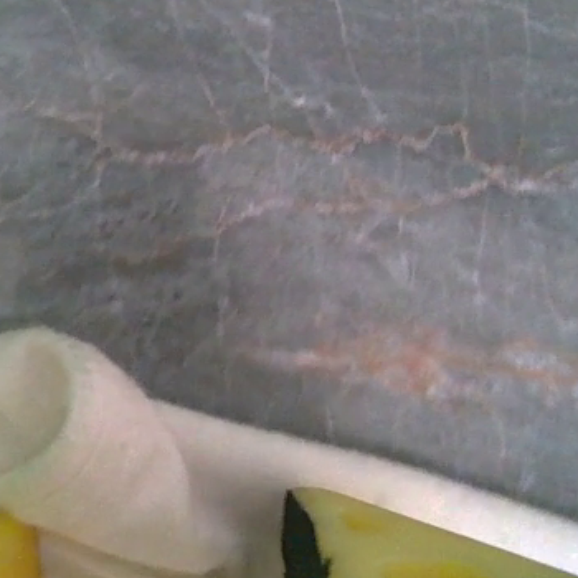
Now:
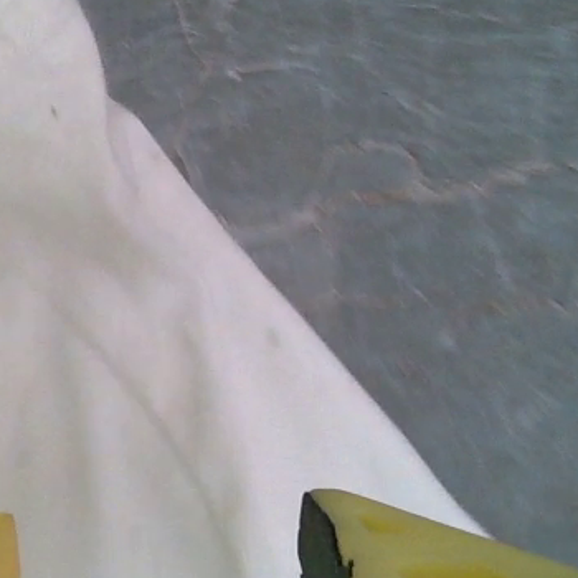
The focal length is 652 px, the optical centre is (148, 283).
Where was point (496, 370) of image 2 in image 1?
out of view
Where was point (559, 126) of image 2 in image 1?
out of view
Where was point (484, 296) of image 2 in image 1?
out of view
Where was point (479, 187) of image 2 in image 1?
out of view
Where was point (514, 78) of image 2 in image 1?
out of view
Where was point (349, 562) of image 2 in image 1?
on the gripper
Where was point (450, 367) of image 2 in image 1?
out of view
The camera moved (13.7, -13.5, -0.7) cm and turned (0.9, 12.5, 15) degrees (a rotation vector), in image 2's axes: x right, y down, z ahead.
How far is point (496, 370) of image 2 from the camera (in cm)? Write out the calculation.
In image 1: out of view, so can't triangulate
Estimated depth ≈ 18.0 cm
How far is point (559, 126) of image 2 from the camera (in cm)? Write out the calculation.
In image 1: out of view, so can't triangulate
Estimated depth ≈ 18.4 cm
